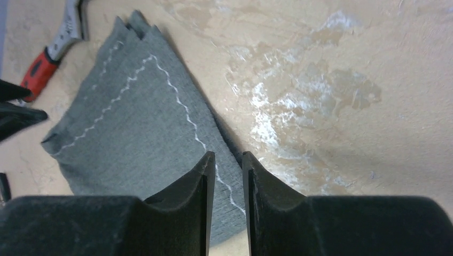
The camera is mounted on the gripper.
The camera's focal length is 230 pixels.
How far do the fingertips need to slide left or right to match up with the cloth at (134, 133) (inches)?
For the cloth at (134, 133): 4.5 inches left.
sideways move needed to align with the red-handled metal wrench at (72, 30) (inches)?
Roughly 8.1 inches left.
By how much should the gripper move forward to bring its tips level with the cloth at (134, 133) (inches)?
That'd be 3.6 inches.
Tell me whether the jaws would still fall short of the red-handled metal wrench at (72, 30) once pushed 5 inches along their axis.
Yes
